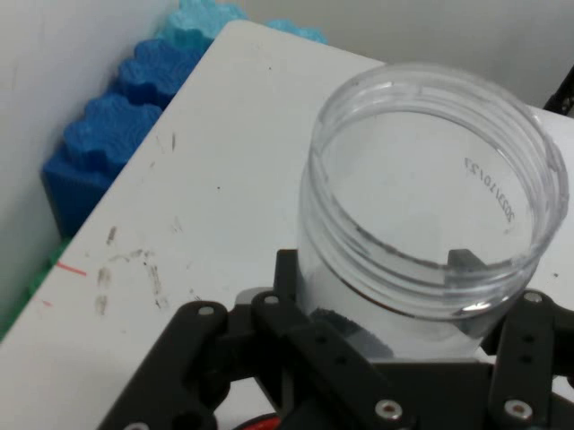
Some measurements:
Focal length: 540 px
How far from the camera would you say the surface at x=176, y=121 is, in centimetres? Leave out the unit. 69.4
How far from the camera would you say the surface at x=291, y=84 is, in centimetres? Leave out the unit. 77.0
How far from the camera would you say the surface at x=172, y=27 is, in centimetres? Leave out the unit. 90.6
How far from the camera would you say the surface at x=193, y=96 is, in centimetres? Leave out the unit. 72.7
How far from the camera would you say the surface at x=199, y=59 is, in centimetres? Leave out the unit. 86.1
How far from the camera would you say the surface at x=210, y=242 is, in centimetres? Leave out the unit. 58.9
